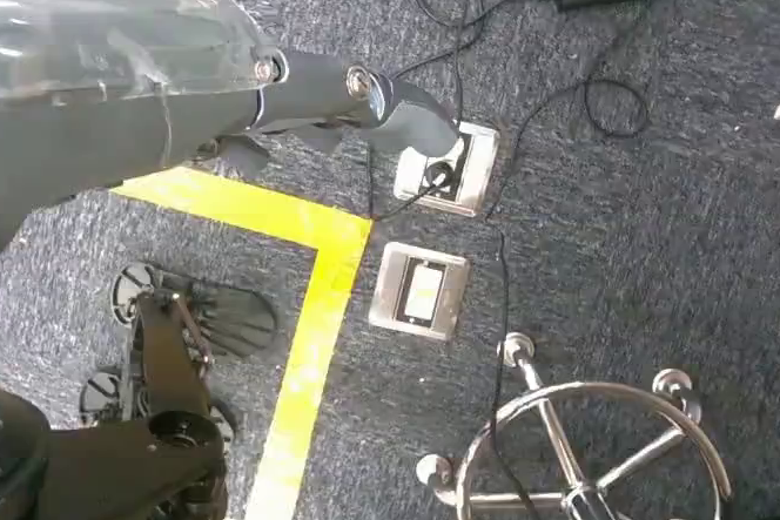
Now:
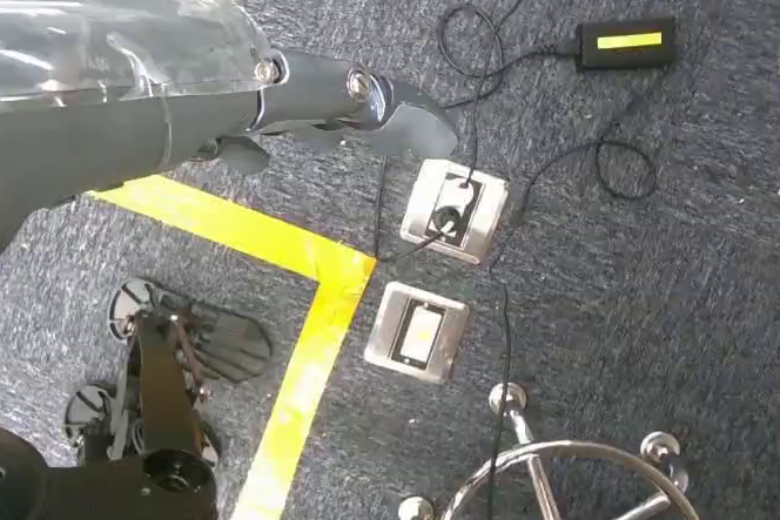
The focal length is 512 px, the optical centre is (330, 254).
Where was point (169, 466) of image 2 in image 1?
[176, 427]
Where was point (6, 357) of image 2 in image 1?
[16, 352]
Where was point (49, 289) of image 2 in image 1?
[52, 281]
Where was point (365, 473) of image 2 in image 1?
[380, 436]
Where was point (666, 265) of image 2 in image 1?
[665, 201]
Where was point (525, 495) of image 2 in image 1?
[541, 444]
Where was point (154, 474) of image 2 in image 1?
[160, 435]
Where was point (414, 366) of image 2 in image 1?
[419, 325]
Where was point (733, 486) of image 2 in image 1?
[748, 416]
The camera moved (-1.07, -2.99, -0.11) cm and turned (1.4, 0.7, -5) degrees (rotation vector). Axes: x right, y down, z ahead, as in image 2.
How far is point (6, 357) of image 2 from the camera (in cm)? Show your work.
Match in image 1: (16, 352)
Lens distortion: small
Corrected for the turn = (16, 352) rotated by (-1.4, -0.7, 5) degrees = (-2, 337)
Parallax in y = 337 - 357 = -20 px
Pixels from centre = 337 - 254 = 83 px
Depth = (focal length · move down - pixels from centre · move ahead) / parallax = (512 · (-2.99) - 83 · (-0.11)) / (-20) = (-1530.88 - (-9.13)) / (-20) = -1521.75 / (-20) = 76.1 cm
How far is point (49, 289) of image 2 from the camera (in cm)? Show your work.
Match in image 1: (52, 281)
Lens distortion: small
Corrected for the turn = (52, 281) rotated by (-1.4, -0.7, 5) degrees = (42, 269)
Parallax in y = 269 - 289 = -20 px
Pixels from centre = 269 - 254 = 15 px
Depth = (focal length · move down - pixels from centre · move ahead) / parallax = (512 · (-2.99) - 15 · (-0.11)) / (-20) = (-1530.88 - (-1.65)) / (-20) = -1529.23 / (-20) = 76.5 cm
